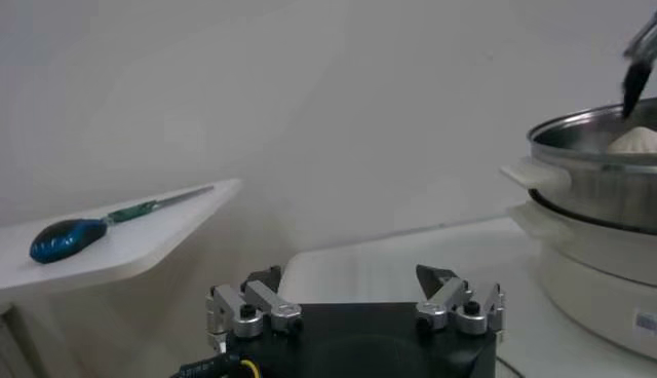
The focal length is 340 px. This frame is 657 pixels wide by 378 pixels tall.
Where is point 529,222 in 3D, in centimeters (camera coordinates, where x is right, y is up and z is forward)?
(23.2, -3.5, 39.4)

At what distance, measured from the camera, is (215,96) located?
668 millimetres

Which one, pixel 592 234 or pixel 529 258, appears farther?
pixel 529 258

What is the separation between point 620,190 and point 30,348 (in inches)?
52.29

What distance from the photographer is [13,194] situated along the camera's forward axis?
75.1 cm

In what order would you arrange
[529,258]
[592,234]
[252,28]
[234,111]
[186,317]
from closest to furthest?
[592,234]
[529,258]
[252,28]
[234,111]
[186,317]

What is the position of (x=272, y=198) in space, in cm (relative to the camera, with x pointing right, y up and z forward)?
(-12.8, -1.4, 73.1)

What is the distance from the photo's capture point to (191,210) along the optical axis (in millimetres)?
499

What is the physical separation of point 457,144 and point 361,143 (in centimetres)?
19.2

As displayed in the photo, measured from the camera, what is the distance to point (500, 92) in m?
0.65

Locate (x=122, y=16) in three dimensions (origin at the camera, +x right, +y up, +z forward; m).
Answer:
(-0.393, 0.329, 0.627)

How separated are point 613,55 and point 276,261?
78.1cm

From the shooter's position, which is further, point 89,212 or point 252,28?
point 89,212

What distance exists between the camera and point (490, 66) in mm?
631

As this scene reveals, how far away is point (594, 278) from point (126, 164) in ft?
2.69

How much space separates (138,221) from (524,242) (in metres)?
0.64

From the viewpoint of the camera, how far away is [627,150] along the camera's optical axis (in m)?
0.41

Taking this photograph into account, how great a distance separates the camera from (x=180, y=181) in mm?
723

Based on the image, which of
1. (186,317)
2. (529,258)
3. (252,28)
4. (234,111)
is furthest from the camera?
(186,317)

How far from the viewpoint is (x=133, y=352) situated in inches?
35.57

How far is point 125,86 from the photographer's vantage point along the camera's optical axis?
669 millimetres

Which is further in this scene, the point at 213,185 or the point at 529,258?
the point at 213,185

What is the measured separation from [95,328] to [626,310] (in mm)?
1100
